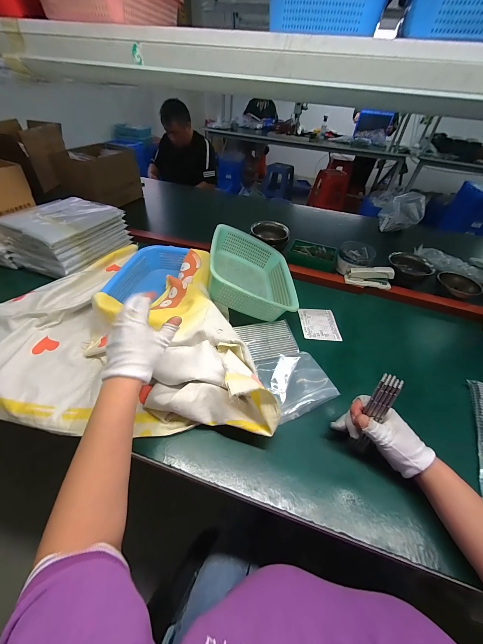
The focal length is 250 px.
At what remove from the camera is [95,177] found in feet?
2.805

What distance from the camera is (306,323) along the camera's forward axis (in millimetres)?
608

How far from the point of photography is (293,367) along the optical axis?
0.474 meters

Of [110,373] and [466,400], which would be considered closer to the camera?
[110,373]

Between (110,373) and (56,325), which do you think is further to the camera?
(56,325)

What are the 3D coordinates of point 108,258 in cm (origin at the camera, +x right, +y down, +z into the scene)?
(-38.7, -19.1, 71.3)

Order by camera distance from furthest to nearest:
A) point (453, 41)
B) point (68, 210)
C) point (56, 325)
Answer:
1. point (68, 210)
2. point (56, 325)
3. point (453, 41)

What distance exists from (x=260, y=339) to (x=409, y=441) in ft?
1.001

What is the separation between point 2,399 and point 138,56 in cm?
63.7

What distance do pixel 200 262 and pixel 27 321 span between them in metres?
0.406

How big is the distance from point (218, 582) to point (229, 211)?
250.5 centimetres

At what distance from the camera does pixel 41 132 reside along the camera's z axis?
0.975m

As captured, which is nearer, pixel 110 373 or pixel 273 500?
pixel 110 373

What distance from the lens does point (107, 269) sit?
28.14 inches

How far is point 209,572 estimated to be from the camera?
1.519 feet

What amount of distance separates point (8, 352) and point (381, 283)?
896 mm

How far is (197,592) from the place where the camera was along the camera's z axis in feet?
1.447

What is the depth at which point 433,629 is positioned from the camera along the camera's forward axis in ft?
0.870

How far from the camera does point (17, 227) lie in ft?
1.911

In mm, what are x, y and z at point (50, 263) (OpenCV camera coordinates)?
(-481, -151, 614)

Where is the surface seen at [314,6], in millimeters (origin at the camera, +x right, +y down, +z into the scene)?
(108, -469, 347)

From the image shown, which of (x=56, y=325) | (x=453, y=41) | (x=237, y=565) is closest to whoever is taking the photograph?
(x=453, y=41)

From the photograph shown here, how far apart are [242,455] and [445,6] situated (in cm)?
68.7
